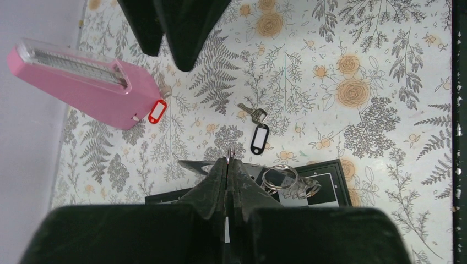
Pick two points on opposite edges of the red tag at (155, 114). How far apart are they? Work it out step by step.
Real span ≈ 5.0 cm
Endpoints: (150, 123), (164, 100)
Span in pixels = √((164 − 150)² + (123 − 100)²) = 27 px
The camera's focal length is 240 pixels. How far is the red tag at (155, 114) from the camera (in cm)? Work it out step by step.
Depth = focal length × real span / span in pixels = 240 × 5.0 / 27 = 44.4 cm
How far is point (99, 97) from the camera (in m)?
0.372
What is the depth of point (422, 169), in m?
0.283
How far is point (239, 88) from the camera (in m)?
0.388
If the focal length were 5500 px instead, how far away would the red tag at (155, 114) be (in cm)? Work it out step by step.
Depth = focal length × real span / span in pixels = 5500 × 5.0 / 27 = 1018.5 cm
